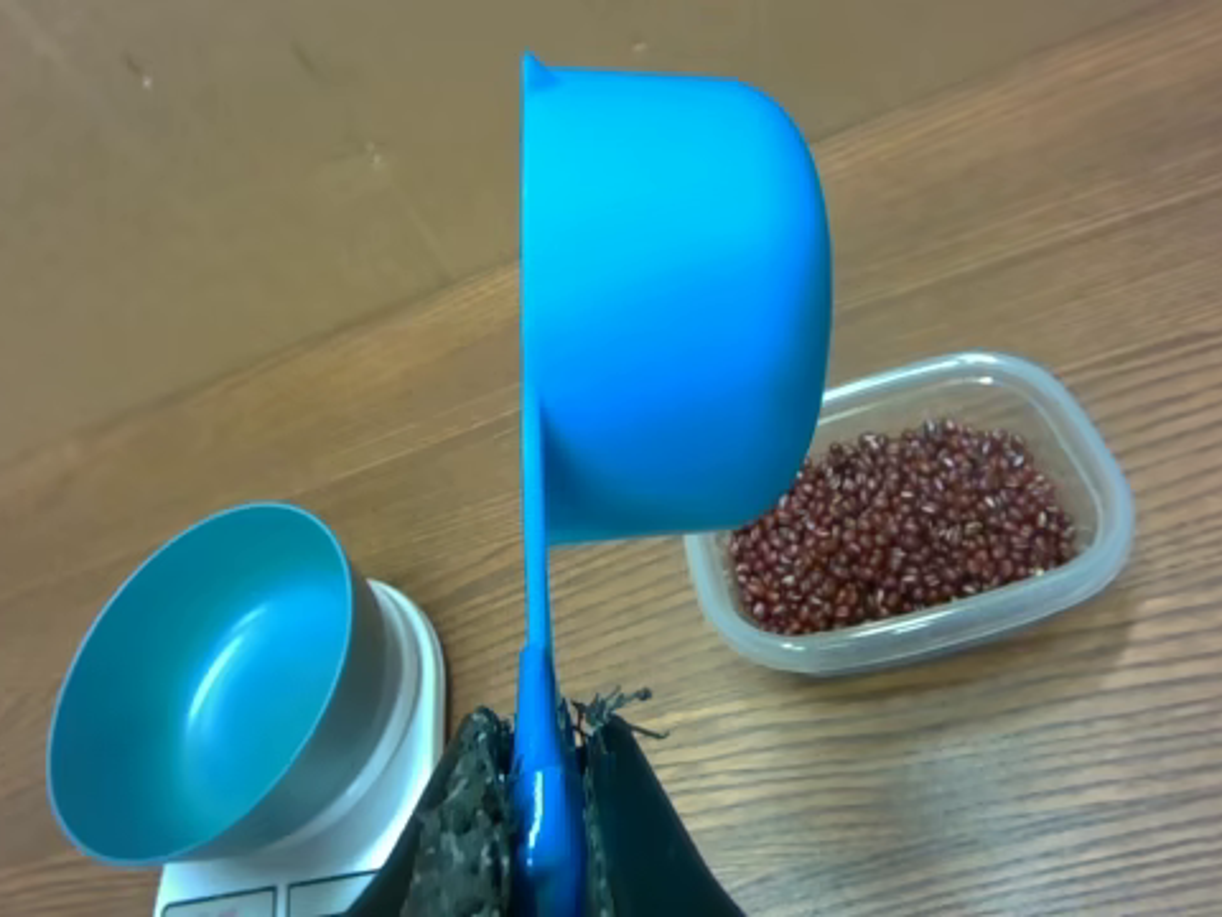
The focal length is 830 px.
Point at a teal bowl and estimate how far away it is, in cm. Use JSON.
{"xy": [215, 709], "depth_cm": 43.6}
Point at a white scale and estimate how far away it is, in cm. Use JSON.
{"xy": [306, 877], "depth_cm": 38.1}
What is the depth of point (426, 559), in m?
0.49
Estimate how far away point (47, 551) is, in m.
0.65
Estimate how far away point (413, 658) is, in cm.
41.5
